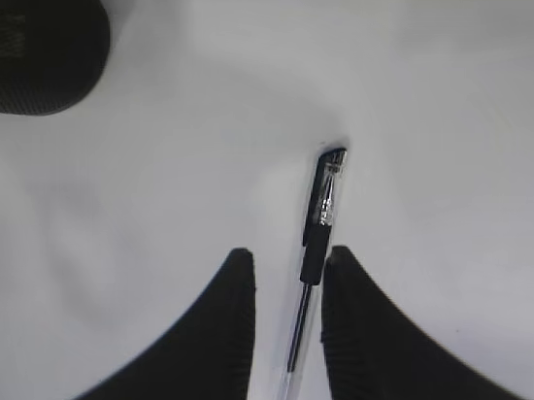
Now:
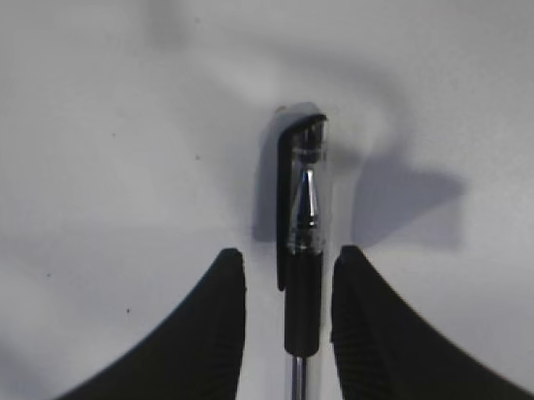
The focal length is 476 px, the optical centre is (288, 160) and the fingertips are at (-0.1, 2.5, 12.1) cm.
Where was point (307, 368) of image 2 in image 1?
[311, 292]
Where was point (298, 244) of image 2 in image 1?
[319, 217]
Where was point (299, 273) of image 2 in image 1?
[317, 233]
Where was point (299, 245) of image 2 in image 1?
[320, 218]
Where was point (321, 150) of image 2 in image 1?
[341, 166]
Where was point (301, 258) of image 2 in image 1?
[319, 225]
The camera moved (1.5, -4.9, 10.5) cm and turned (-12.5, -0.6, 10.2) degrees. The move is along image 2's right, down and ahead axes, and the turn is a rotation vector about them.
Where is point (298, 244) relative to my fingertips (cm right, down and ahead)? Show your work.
Same point in image 1: (319, 217)
Lens distortion: small
Without the rotation = (319, 217) rotated by (12.5, 0.6, -10.2) degrees = (324, 106)
Disparity in y = 106 − 244 = -138 px
Pixels from centre = 106 − 160 = -54 px
Depth = (focal length × move down − pixels from centre × move ahead) / disparity = (476 × (-4.9) − (-54) × 10.5) / (-138) = (-2332.4 − (-567)) / (-138) = -1765.4 / (-138) = 12.8 cm
Right of the camera = (x − centre x) × depth / focal length = (298 − 288) × 12.8 / 476 = 0.3 cm
Down from the camera = (y − centre y) × depth / focal length = (244 − 160) × 12.8 / 476 = 2.3 cm
From the fingertips = (right, down, depth) − fingertips = (0.3, 2.3, 12.8) − (-0.1, 2.5, 12.1) = (0.4, -0.2, 0.7) cm
Is that point where the fingertips would close? maybe
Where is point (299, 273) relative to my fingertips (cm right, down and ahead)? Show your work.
Same point in image 1: (317, 233)
Lens distortion: small
Without the rotation = (317, 233) rotated by (12.5, 0.6, -10.2) degrees = (325, 122)
Disparity in y = 122 − 273 = -151 px
Pixels from centre = 122 − 160 = -38 px
Depth = (focal length × move down − pixels from centre × move ahead) / disparity = (476 × (-4.9) − (-38) × 10.5) / (-151) = (-2332.4 − (-399)) / (-151) = -1933.4 / (-151) = 12.8 cm
Right of the camera = (x − centre x) × depth / focal length = (299 − 288) × 12.8 / 476 = 0.3 cm
Down from the camera = (y − centre y) × depth / focal length = (273 − 160) × 12.8 / 476 = 3.0 cm
From the fingertips = (right, down, depth) − fingertips = (0.3, 3.0, 12.8) − (-0.1, 2.5, 12.1) = (0.4, 0.5, 0.7) cm
Is that point where the fingertips would close? yes
